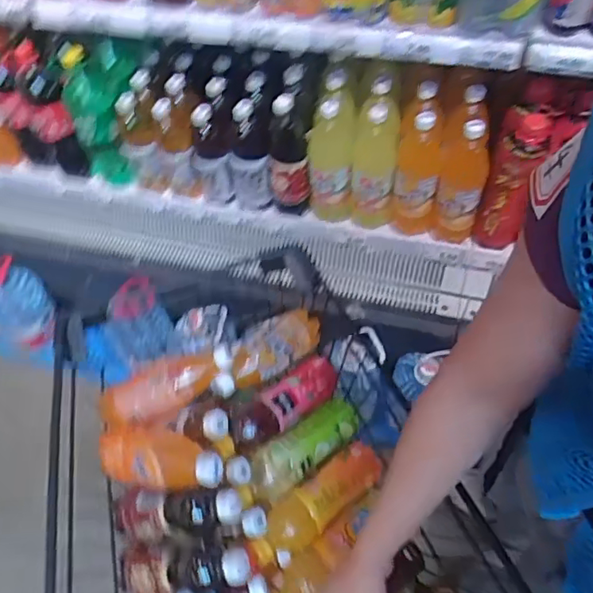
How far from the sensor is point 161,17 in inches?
39.90

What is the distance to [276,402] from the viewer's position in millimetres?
765

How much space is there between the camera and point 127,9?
1.021 meters

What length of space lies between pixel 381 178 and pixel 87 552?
3.426 feet

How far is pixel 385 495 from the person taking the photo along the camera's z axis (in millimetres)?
531

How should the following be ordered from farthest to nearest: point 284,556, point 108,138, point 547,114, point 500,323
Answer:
point 108,138 → point 547,114 → point 284,556 → point 500,323

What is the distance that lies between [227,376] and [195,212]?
2.017 feet

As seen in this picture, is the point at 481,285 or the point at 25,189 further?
the point at 25,189

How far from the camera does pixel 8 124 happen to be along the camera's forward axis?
125.3cm

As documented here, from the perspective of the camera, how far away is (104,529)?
4.269 ft

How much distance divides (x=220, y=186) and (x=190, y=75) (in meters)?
0.244

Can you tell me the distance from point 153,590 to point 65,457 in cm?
19.5

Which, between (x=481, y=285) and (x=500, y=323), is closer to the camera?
(x=500, y=323)

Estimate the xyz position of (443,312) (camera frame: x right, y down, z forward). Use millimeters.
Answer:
(307, 32, 1179)

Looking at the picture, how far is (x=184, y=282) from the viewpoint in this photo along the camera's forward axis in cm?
125.6

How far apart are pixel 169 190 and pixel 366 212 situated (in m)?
0.459

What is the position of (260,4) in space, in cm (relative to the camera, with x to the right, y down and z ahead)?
(-6.0, -48.5, 93.9)

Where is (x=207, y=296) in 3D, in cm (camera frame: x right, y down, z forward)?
(-19.4, 0.1, 123.8)

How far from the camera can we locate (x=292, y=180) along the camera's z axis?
1151 mm

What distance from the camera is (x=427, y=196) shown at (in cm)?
106.8

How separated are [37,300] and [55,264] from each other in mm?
114

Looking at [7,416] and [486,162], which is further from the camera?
[7,416]

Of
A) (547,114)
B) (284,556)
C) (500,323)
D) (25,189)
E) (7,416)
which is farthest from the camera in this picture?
(7,416)
